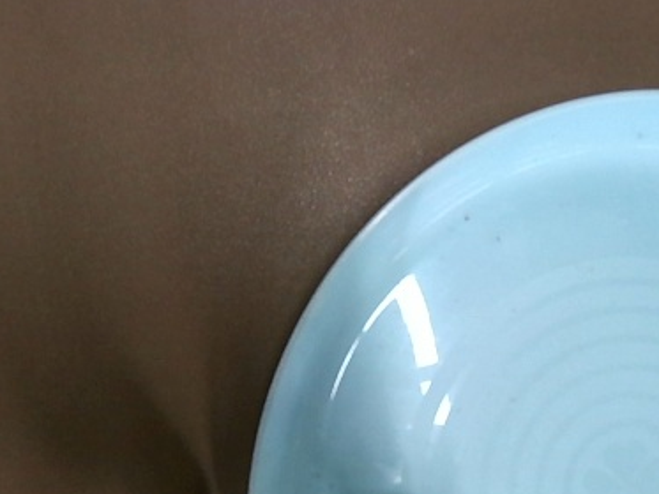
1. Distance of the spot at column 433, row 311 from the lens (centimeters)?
~15.9 cm.
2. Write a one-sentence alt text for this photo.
A glossy, pale blue round dish with faint concentric rings sits on a brown surface, partly out of frame.
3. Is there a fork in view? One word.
No
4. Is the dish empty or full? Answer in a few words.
It looks empty
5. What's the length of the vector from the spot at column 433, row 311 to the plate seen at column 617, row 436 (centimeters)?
~5.7 cm.
